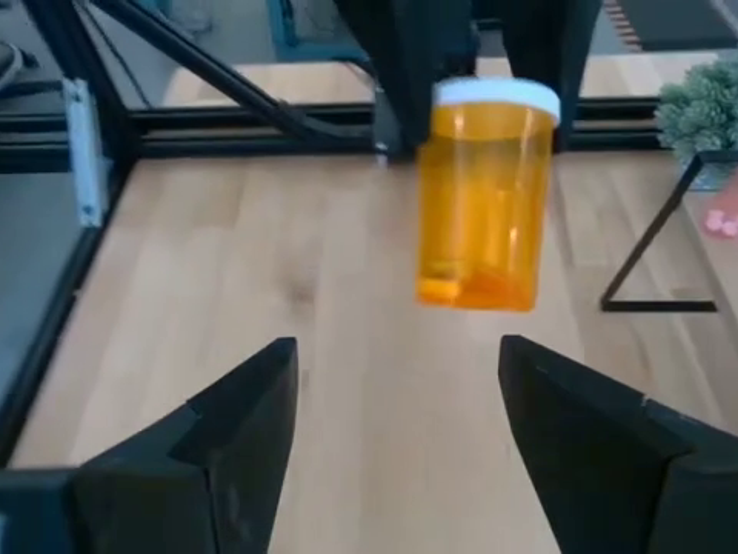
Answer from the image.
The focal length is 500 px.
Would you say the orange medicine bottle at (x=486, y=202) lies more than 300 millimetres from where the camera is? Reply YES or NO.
NO

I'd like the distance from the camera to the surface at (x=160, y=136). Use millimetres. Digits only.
593

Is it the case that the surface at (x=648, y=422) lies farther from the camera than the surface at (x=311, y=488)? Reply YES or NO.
NO

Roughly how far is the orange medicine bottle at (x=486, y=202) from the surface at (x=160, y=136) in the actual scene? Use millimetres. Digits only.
551

